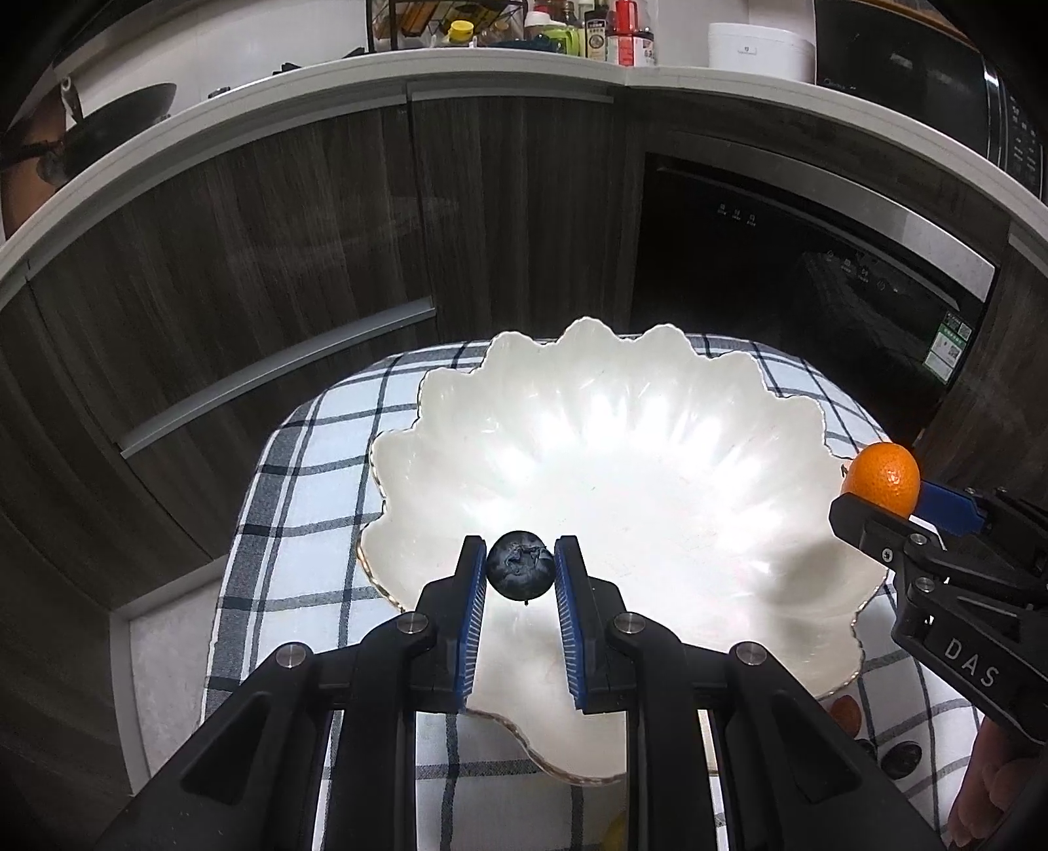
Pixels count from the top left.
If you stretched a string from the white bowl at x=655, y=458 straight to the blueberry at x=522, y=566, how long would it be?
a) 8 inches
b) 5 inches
a
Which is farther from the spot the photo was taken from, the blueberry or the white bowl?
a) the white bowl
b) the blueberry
a
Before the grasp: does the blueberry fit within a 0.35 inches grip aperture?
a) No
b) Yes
a
